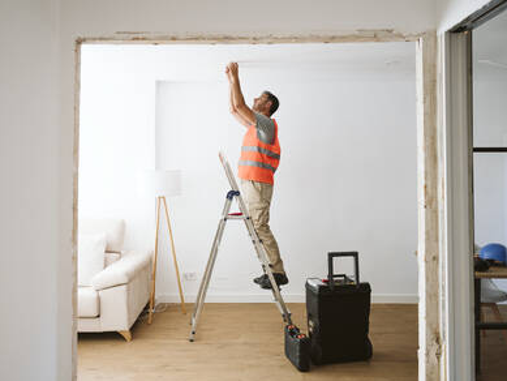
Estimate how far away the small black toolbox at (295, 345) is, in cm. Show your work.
Endpoints: (295, 326), (298, 370)
Real span ~ 31.8 cm
Span in the image = sqrt((298 - 295)**2 + (370 - 326)**2) = 44 px
Focal length ~ 360 px
Distance = focal length * real span / span in the image = 360 * 31.8 / 44 = 260.2 cm
